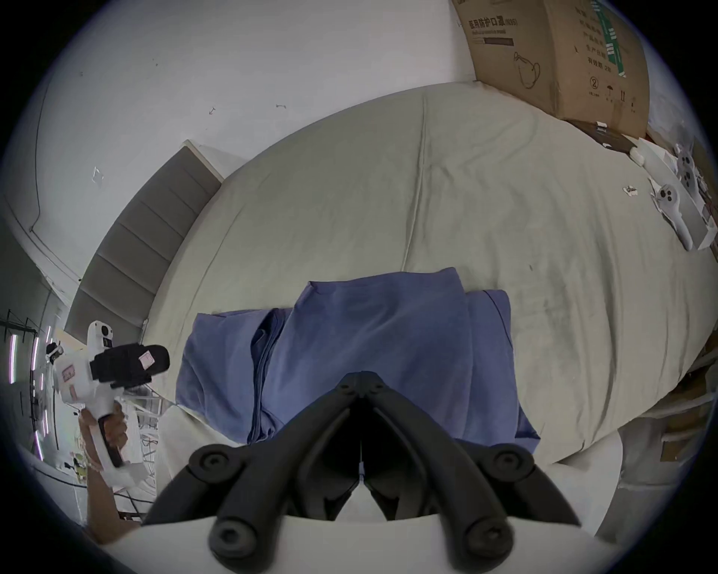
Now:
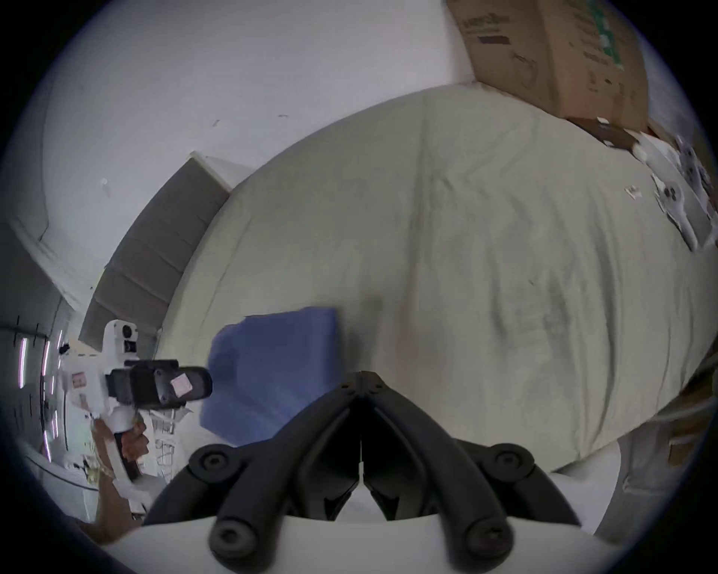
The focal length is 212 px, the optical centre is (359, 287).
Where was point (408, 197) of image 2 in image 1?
[404, 184]
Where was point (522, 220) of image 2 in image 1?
[520, 209]
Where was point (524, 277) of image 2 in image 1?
[523, 263]
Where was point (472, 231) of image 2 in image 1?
[470, 217]
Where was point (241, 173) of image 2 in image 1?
[233, 163]
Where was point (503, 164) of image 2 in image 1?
[501, 157]
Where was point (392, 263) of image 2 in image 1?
[388, 247]
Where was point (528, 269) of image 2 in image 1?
[527, 255]
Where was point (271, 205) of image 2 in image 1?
[264, 193]
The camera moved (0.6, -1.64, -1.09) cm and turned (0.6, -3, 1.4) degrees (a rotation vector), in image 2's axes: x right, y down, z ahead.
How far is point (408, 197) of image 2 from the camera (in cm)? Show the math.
Same point in image 1: (404, 184)
Lens distortion: too large to triangulate
Estimated depth ≈ 30.2 cm
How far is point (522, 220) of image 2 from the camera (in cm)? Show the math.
Same point in image 1: (520, 209)
Lens distortion: too large to triangulate
Estimated depth ≈ 20.0 cm
